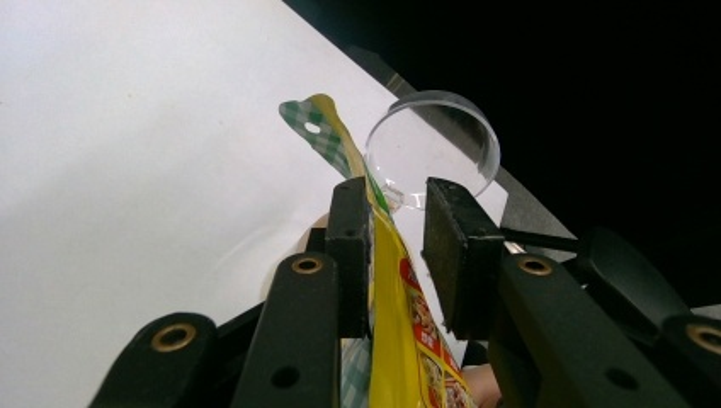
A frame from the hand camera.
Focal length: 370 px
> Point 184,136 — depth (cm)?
31.0
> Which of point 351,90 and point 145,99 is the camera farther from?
point 351,90
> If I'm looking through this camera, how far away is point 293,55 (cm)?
41.5
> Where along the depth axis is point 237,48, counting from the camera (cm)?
38.0
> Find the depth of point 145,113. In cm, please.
30.2
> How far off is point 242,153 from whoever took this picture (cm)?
33.0
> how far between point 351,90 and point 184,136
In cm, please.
20.2
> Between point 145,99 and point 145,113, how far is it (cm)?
1.4
